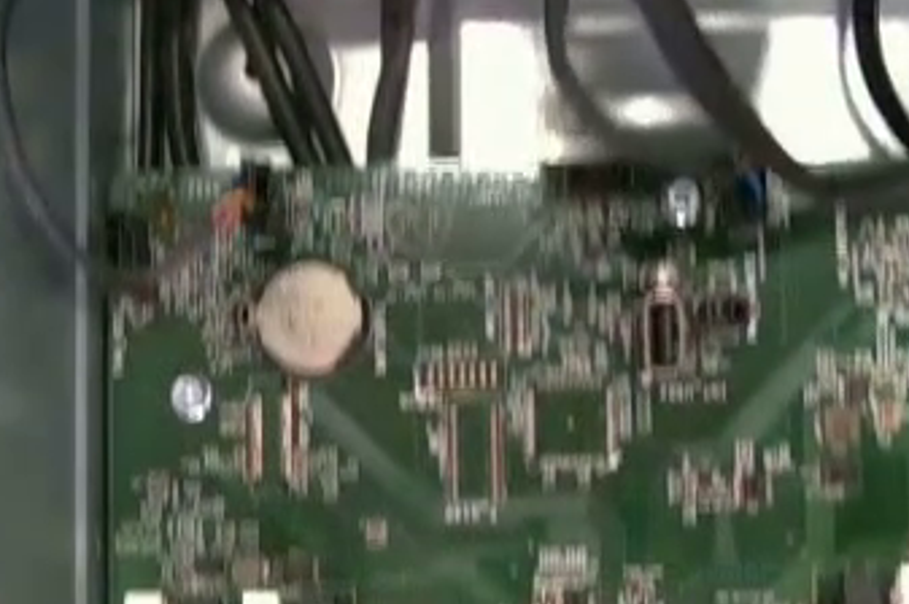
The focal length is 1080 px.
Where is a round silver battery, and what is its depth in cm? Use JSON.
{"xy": [303, 316], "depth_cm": 20.0}
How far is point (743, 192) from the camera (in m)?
0.19
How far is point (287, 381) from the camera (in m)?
0.20
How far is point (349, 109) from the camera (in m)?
0.22
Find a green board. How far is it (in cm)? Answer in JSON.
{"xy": [548, 413], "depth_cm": 20.4}
